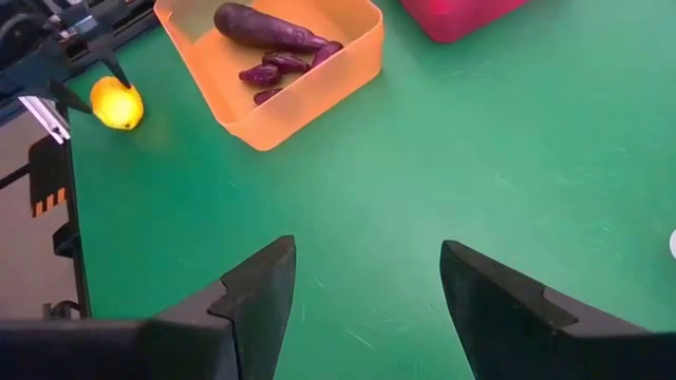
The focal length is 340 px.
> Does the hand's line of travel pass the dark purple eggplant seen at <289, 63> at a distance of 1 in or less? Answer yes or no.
no
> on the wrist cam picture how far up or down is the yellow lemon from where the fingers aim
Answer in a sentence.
In the tool frame, the up-or-down offset from the tool line to the yellow lemon is 0.6 in up.
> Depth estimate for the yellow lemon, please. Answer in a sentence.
From where the picture was taken, the yellow lemon is about 16.2 in away.
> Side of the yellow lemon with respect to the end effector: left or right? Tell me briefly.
Measured against the claw, the yellow lemon lies left.
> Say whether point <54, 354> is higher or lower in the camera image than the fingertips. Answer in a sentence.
Point <54, 354> is lower in the camera image.
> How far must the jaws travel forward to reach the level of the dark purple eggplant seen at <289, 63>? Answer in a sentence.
In the pointing direction, the distance still to close between the jaws and the dark purple eggplant seen at <289, 63> is 12.7 in.
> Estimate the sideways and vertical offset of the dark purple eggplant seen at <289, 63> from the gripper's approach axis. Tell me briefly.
The gripper should go 2.7 in left and 2.2 in up.
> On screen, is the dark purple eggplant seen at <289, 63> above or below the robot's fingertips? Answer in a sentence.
The dark purple eggplant seen at <289, 63> appears above the robot's fingertips in the image.
